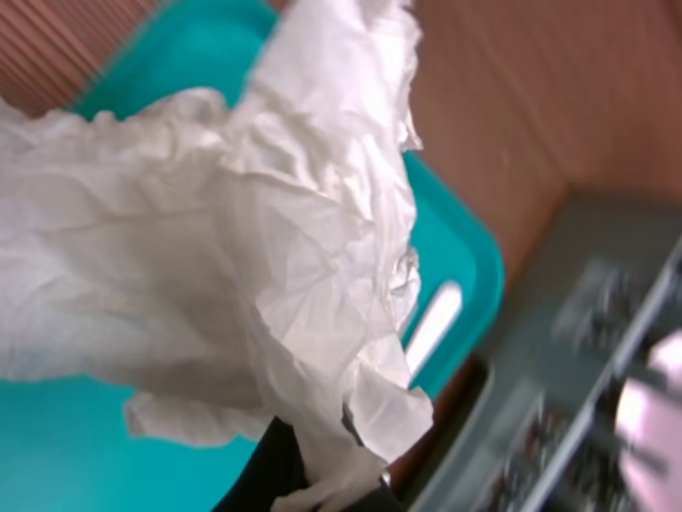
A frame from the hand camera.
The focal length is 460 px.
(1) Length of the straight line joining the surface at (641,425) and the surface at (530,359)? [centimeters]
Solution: about 14.0 centimetres
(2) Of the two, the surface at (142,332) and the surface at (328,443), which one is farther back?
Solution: the surface at (142,332)
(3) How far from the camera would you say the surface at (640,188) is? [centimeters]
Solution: about 41.8 centimetres
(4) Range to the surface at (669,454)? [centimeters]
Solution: about 36.4 centimetres
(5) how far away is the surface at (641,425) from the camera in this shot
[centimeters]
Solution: about 38.5 centimetres
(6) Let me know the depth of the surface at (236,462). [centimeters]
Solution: about 30.7 centimetres
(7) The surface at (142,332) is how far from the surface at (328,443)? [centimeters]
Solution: about 11.8 centimetres
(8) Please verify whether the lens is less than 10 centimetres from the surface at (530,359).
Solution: no
